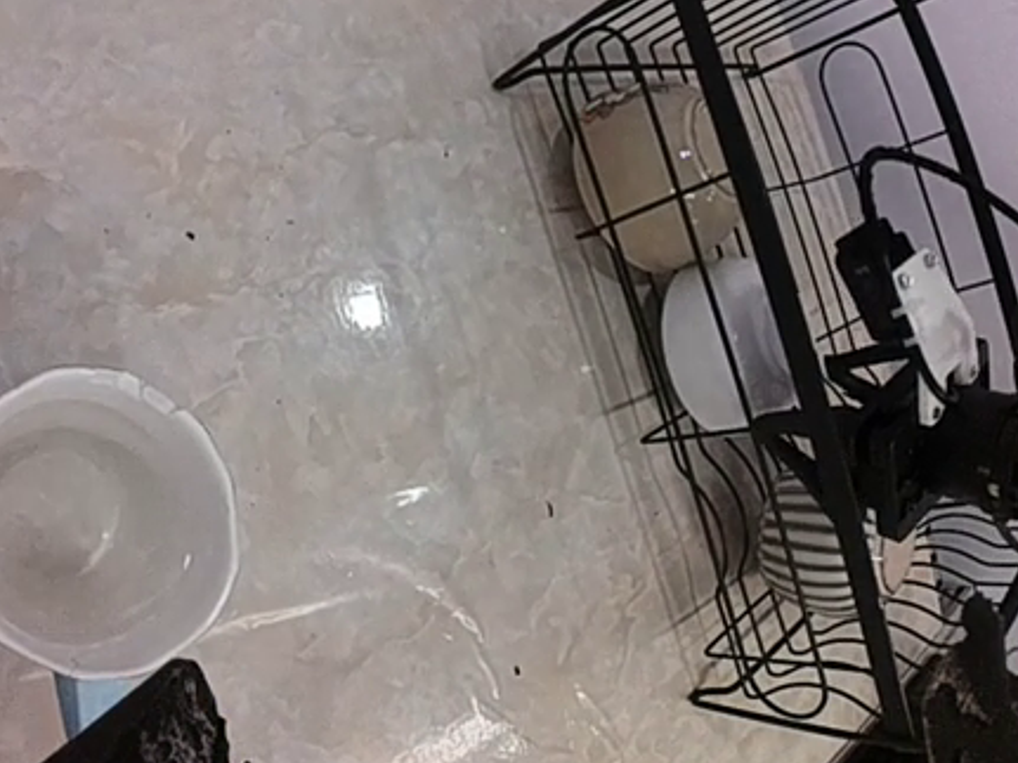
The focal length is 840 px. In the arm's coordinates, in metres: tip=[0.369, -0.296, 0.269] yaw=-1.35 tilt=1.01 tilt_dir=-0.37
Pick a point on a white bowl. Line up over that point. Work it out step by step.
White bowl: at (88, 492)
Going straight down, the gripper lands at: (206, 621)
Error right in the picture ≈ -0.018 m
Error up in the picture ≈ 0.038 m
Picture right, in the arm's axes = (cos(yaw), sin(yaw)) = (cos(-1.35), sin(-1.35)) = (0.219, -0.976)
Picture up, in the arm's axes = (-sin(yaw), cos(yaw)) = (0.976, 0.219)
Move = error right × picture right + error up × picture up = -0.018 × (0.219, -0.976) + 0.038 × (0.976, 0.219) = (0.033, 0.026) m
Target = tip + move = (0.369, -0.296) + (0.033, 0.026) = (0.402, -0.270) m
Distance to move = √(0.033² + 0.026²) = 0.042 m
Lined up before the move (within 0.02 m)? 0.042 ≥ 0.02, so no
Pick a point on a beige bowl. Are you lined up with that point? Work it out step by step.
Beige bowl: at (629, 152)
Going straight down, the gripper lands at: (206, 621)
Error right in the picture ≈ 0.226 m
Error up in the picture ≈ 0.235 m
Picture right, in the arm's axes = (cos(yaw), sin(yaw)) = (cos(-1.35), sin(-1.35)) = (0.219, -0.976)
Picture up, in the arm's axes = (-sin(yaw), cos(yaw)) = (0.976, 0.219)
Move = error right × picture right + error up × picture up = 0.226 × (0.219, -0.976) + 0.235 × (0.976, 0.219) = (0.279, -0.169) m
Target = tip + move = (0.369, -0.296) + (0.279, -0.169) = (0.648, -0.465) m
Distance to move = √(0.279² + (-0.169)²) = 0.326 m
Lined up (within 0.02 m)? 0.326 ≥ 0.02, so no
